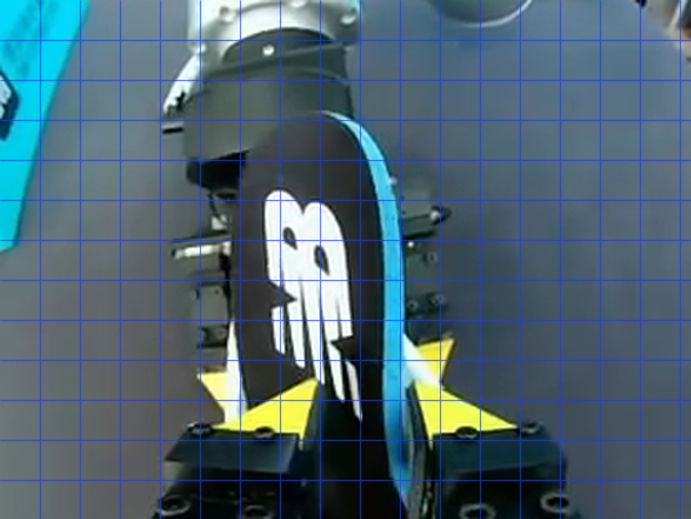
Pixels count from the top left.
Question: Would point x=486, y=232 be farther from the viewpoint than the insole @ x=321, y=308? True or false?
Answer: true

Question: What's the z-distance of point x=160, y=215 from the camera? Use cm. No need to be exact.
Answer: 31

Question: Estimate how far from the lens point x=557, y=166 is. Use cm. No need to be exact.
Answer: 31

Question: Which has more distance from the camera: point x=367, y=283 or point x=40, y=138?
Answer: point x=40, y=138

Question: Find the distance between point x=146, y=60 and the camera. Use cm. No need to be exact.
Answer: 40

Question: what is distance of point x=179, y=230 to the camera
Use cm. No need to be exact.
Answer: 31

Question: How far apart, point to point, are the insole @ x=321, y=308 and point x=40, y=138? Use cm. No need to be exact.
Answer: 39

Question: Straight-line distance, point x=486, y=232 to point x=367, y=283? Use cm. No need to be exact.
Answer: 19

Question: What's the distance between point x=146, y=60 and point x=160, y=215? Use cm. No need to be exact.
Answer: 19

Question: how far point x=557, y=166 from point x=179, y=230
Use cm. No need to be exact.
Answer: 27

